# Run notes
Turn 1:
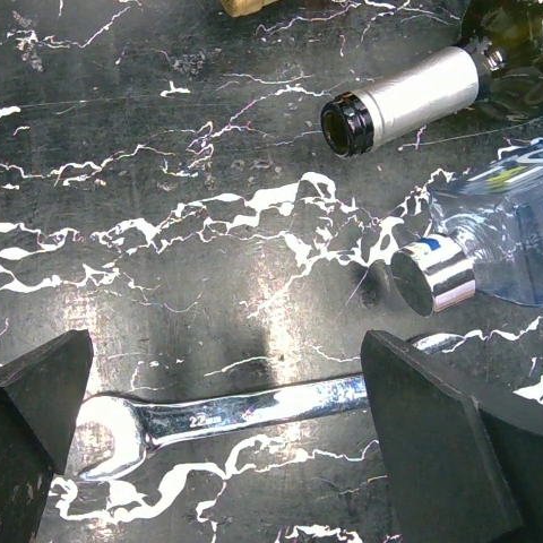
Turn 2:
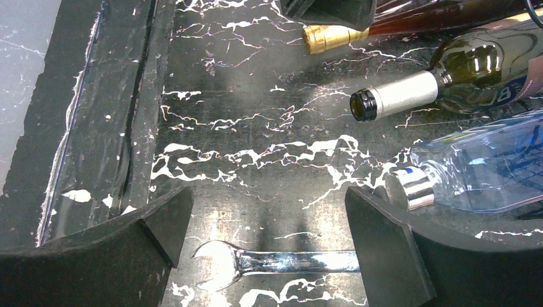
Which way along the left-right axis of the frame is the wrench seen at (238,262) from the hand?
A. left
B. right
A
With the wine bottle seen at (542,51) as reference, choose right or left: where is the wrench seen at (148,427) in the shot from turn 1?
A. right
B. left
B
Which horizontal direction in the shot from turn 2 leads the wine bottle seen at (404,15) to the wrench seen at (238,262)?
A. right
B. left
B
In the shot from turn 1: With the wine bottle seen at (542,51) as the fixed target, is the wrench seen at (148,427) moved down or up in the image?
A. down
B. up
B
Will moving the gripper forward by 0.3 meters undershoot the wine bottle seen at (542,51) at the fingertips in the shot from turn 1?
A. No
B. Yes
A
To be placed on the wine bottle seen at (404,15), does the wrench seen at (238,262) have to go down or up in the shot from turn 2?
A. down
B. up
B
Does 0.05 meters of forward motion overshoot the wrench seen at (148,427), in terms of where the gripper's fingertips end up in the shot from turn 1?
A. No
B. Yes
B
